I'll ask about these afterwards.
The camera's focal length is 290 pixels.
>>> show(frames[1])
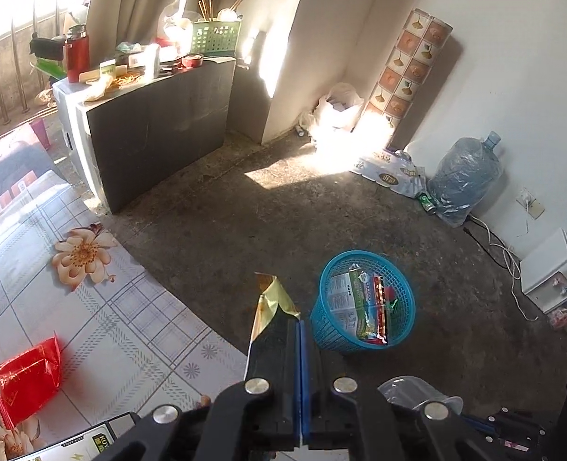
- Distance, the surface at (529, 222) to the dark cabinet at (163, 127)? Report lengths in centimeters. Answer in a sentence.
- I'd say 170.0 centimeters.
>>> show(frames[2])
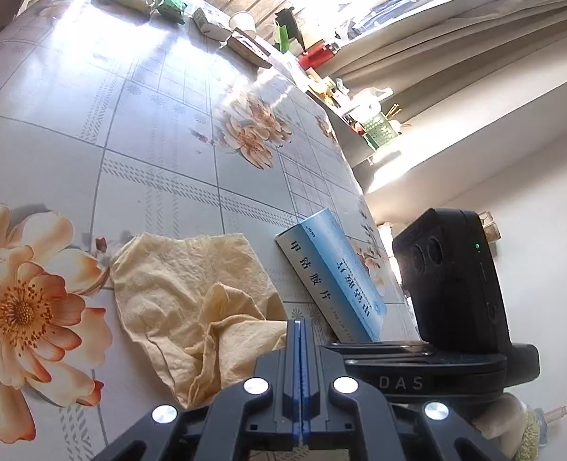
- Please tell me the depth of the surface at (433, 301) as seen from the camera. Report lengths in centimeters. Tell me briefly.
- About 12.7 centimeters from the camera.
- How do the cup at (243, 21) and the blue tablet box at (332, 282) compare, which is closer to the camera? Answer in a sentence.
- That would be the blue tablet box.
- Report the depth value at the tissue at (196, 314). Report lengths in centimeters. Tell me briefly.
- Approximately 14.0 centimeters.
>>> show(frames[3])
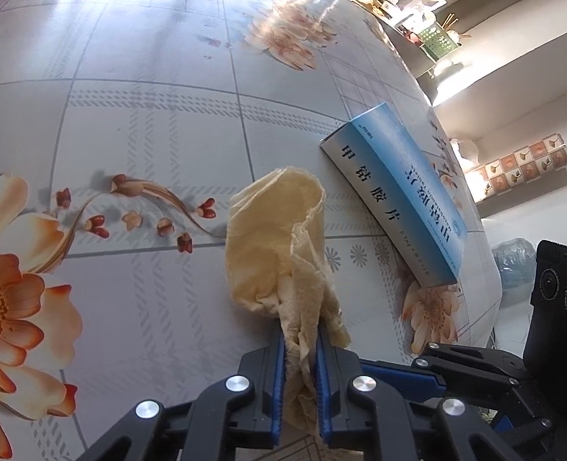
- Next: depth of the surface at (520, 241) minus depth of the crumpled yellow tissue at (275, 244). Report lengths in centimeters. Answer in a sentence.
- The gap is 101.8 centimeters.
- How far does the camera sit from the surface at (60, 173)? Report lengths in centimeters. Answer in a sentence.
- I'd say 9.2 centimeters.
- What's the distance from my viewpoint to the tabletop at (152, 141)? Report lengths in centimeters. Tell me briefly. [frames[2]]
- Estimated at 19.9 centimeters.
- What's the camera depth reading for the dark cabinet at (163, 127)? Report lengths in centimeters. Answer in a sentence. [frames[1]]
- I'd say 80.6 centimeters.
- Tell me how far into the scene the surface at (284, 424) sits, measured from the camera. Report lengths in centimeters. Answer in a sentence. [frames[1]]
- It's about 6.3 centimeters away.
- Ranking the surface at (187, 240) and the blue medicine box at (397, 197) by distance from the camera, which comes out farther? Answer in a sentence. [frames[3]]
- The blue medicine box at (397, 197) is further away.
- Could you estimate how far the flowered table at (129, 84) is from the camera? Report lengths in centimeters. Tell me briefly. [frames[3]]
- 12.4 centimeters from the camera.
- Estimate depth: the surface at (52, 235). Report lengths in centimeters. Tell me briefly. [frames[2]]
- Depth: 11.2 centimeters.
